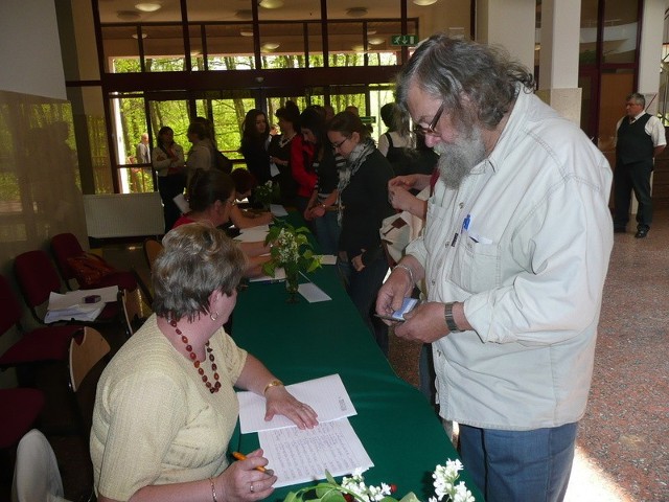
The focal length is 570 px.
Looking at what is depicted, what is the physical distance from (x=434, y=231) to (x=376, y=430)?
0.63 meters

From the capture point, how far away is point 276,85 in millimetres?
8789

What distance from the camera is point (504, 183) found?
4.67ft

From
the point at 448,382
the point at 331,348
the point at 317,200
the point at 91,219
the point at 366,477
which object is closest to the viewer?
the point at 366,477

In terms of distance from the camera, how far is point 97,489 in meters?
1.42

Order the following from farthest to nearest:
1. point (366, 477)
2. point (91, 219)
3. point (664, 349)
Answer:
point (91, 219) > point (664, 349) > point (366, 477)

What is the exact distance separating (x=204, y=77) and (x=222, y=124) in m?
0.78

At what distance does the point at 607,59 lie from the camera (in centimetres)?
941

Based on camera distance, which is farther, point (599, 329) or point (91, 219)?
point (91, 219)

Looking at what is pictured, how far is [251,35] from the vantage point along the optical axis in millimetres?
8812

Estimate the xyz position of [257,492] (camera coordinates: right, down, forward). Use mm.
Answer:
(-167, 525, 1237)

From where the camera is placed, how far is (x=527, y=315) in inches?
51.5

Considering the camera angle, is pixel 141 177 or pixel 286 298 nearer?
pixel 286 298

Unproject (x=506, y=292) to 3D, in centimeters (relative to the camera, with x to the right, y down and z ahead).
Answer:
(41, 10, 135)

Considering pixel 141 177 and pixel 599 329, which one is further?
pixel 141 177

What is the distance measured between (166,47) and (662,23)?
26.1ft

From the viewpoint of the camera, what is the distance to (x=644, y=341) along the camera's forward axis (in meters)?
4.26

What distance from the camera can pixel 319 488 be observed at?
0.86 metres

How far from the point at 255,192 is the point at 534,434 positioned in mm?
4501

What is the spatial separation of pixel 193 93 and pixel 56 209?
13.2 feet

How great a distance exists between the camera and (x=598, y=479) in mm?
2625

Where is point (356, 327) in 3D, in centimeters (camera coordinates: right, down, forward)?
(10, 33, 242)

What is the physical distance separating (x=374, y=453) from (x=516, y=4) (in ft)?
28.5
